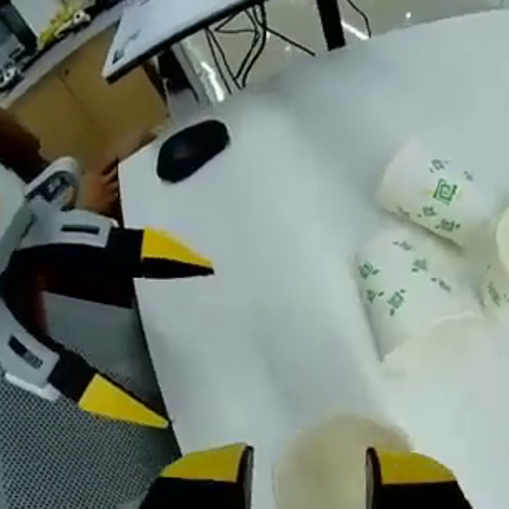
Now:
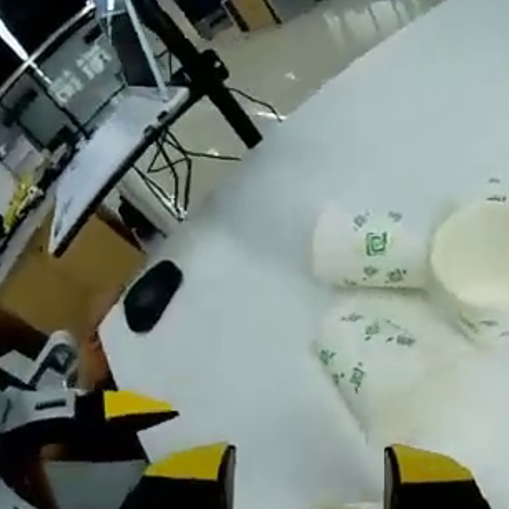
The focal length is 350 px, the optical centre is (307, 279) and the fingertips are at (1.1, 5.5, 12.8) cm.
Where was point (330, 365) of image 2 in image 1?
[368, 280]
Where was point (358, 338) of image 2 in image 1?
[405, 266]
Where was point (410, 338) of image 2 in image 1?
[448, 285]
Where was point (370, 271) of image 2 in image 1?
[428, 212]
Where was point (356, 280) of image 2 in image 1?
[410, 213]
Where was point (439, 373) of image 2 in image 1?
[464, 325]
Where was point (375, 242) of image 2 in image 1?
[444, 189]
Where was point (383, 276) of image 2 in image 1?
[436, 221]
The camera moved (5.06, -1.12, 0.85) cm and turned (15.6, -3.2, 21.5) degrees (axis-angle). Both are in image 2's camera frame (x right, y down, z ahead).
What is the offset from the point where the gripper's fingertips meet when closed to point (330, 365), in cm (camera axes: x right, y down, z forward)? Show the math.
In image 1: (368, 280)
Lens distortion: small
Corrected for the turn = (368, 280) rotated by (-15.6, 3.2, -21.5) degrees = (404, 348)
Shift in x = 404 - 330 = 74 px
Pixels from centre = 404 - 307 = 97 px
Depth = (focal length * move right - pixels from centre * move ahead) / shift = (350 * 5.06 - 97 * 0.85) / 74 = (1771 - 82.45) / 74 = 1688.55 / 74 = 22.8 cm
Right of the camera = (x - centre x) * depth / focal length = (330 - 307) * 22.8 / 350 = 1.5 cm
Down from the camera = (y - centre y) * depth / focal length = (365 - 279) * 22.8 / 350 = 5.6 cm
Offset = (right, down, depth) - fingertips = (1.5, 5.6, 22.8) - (1.1, 5.5, 12.8) = (0.4, 0.1, 10.0) cm
Between the fingers? no
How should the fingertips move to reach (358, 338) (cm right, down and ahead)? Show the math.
In image 1: (405, 266)
Lens distortion: small
Corrected for the turn = (405, 266) rotated by (-15.6, 3.2, -21.5) degrees = (434, 321)
Shift in x = 434 - 358 = 76 px
Pixels from centre = 434 - 307 = 127 px
Depth = (focal length * move right - pixels from centre * move ahead) / shift = (350 * 5.06 - 127 * 0.85) / 76 = (1771 - 107.95) / 76 = 1663.05 / 76 = 21.9 cm
Right of the camera = (x - centre x) * depth / focal length = (358 - 307) * 21.9 / 350 = 3.2 cm
Down from the camera = (y - centre y) * depth / focal length = (338 - 279) * 21.9 / 350 = 3.7 cm
Offset = (right, down, depth) - fingertips = (3.2, 3.7, 21.9) - (1.1, 5.5, 12.8) = (2.1, -1.8, 9.1) cm
Between the fingers? no
